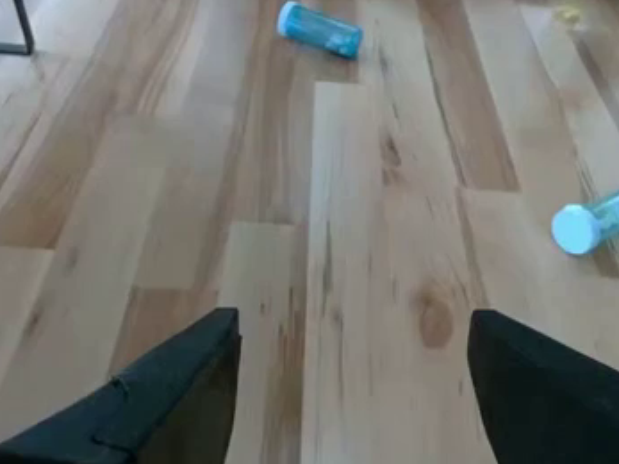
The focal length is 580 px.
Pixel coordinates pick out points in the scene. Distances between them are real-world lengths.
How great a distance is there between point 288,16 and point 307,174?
0.506ft

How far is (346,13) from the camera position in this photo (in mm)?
492

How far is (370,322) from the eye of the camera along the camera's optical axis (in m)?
0.288

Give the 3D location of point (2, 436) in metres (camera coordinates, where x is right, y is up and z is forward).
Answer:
(-0.126, -0.084, 0.236)

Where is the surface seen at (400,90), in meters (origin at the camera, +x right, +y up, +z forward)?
(0.066, 0.104, 0.423)

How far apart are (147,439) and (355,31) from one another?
0.419 m

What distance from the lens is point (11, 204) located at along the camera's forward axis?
0.319 meters

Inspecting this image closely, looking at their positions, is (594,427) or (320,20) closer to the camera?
(594,427)

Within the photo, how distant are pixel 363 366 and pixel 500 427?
181 mm

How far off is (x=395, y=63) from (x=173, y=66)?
0.167 metres

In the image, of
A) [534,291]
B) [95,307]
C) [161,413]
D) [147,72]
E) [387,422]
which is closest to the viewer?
[161,413]

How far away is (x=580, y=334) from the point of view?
0.963 ft

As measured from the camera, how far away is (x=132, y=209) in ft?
1.065

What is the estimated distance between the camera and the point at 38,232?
30.7 centimetres

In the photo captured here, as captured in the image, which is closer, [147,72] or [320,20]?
[147,72]

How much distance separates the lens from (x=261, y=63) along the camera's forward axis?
0.431 metres

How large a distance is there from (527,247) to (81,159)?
0.878 ft

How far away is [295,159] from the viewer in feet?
1.189

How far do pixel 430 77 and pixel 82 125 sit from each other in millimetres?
251

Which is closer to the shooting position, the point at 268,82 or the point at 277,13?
the point at 268,82

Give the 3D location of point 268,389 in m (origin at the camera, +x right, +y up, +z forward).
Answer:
(-0.018, -0.071, 0.260)

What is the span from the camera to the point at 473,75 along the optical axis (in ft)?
1.456

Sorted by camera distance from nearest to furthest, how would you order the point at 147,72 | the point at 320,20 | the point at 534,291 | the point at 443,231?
the point at 534,291 < the point at 443,231 < the point at 147,72 < the point at 320,20
